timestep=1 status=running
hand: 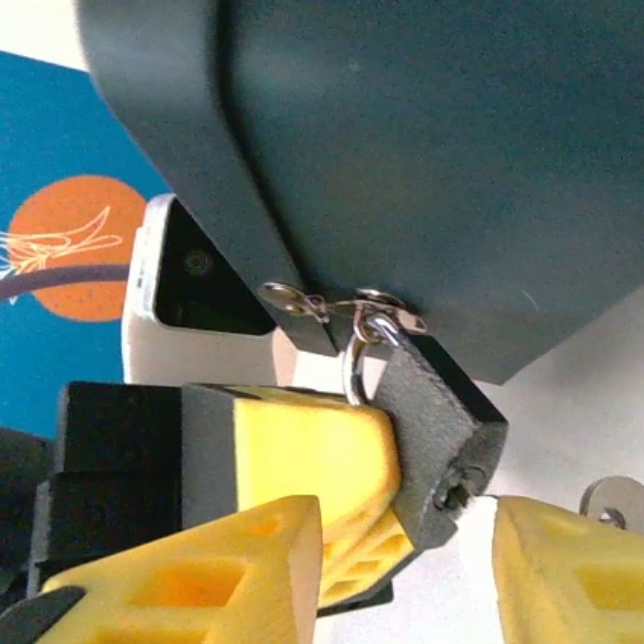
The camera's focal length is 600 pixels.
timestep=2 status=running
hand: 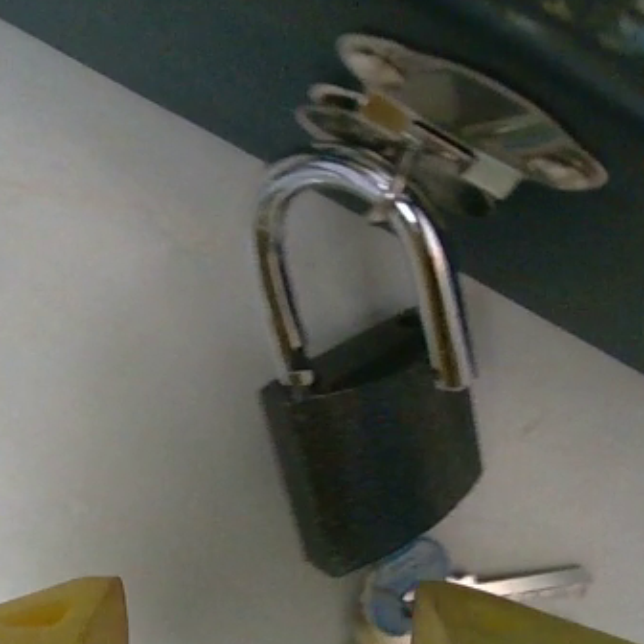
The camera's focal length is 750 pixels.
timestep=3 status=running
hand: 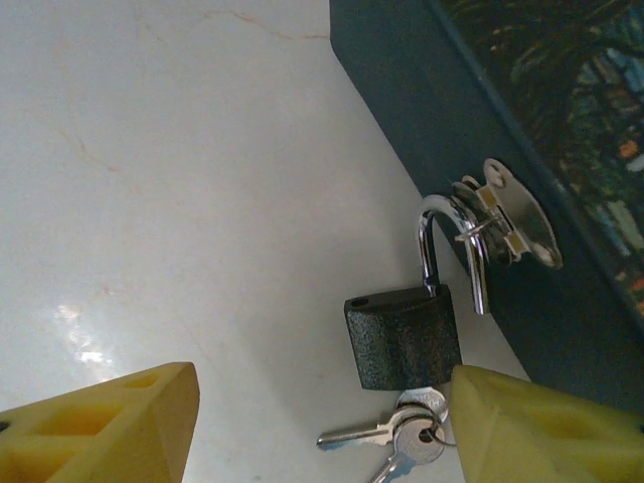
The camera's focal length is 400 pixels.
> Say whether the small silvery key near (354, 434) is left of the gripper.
No.
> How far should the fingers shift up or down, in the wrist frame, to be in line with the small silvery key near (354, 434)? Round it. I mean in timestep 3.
Down by 4 centimeters.
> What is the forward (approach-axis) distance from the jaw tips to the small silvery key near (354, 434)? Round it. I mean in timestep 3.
Roughly 2 centimeters.
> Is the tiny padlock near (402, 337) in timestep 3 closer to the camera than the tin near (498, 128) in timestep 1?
No.
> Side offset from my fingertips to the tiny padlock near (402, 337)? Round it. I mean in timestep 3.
Right by 2 centimeters.
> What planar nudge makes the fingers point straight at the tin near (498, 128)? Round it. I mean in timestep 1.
Right by 1 centimeter, up by 6 centimeters.
